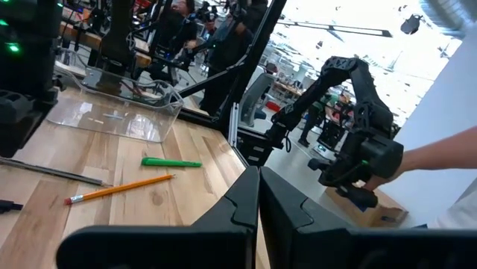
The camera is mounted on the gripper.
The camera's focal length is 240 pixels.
Looking at the wrist camera feed, what's the up/down separation between the orange pencil at (78, 198) and the gripper's pointing line? Spell it out.
Answer:
Down: thirteen centimetres
Is the orange pencil at (78, 198) located at the right of the gripper, in this picture?
Answer:
No
